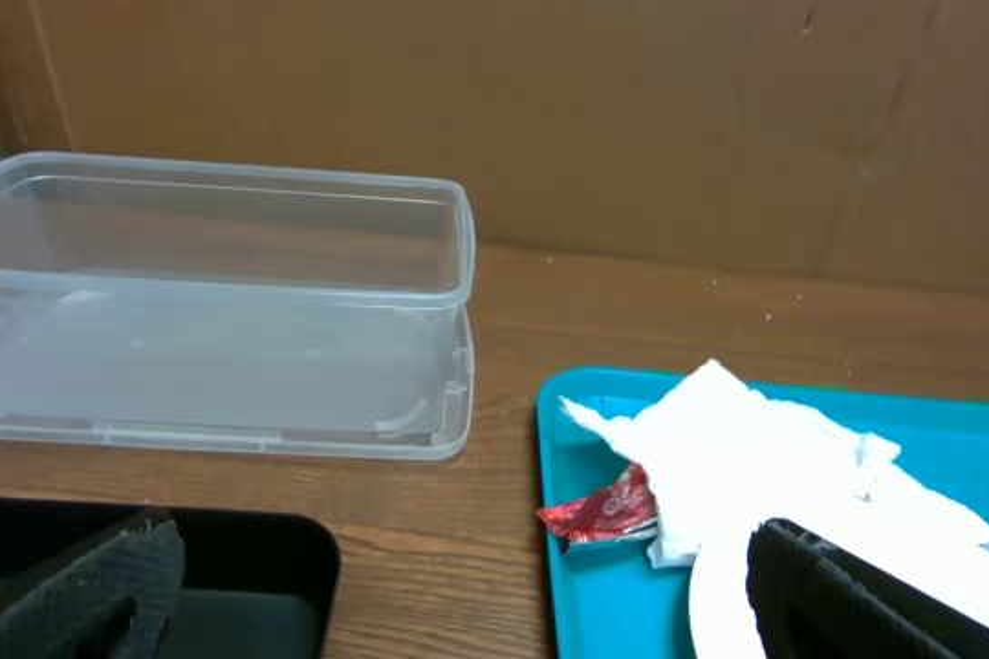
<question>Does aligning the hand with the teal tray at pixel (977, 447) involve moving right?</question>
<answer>Yes.</answer>
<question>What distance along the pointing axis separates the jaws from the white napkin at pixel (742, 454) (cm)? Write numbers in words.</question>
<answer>Twenty centimetres.</answer>
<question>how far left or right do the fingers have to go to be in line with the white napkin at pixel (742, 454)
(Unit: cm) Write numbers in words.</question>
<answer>Right: fifteen centimetres.</answer>
